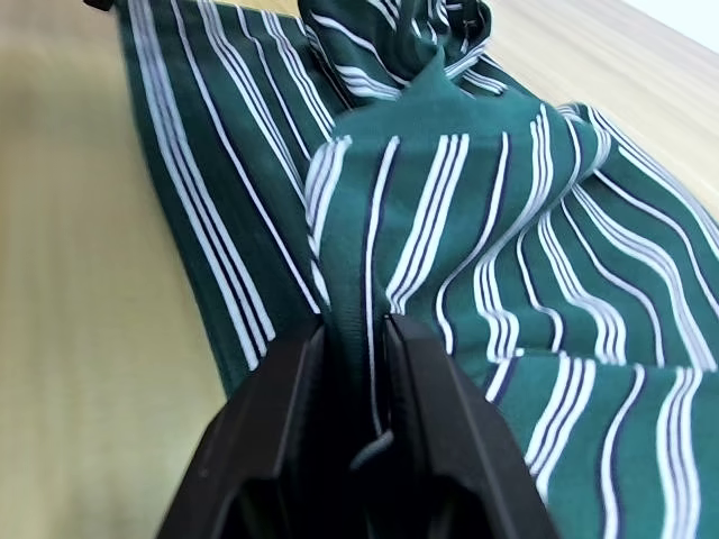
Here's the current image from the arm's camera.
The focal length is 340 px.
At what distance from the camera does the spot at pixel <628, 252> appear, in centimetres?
~17 cm
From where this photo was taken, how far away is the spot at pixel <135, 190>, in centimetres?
~14 cm
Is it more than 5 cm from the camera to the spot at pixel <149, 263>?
yes
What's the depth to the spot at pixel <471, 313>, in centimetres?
~12 cm
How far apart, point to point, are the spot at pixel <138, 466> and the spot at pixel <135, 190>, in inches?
~4 in
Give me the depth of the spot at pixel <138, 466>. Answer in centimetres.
~9 cm
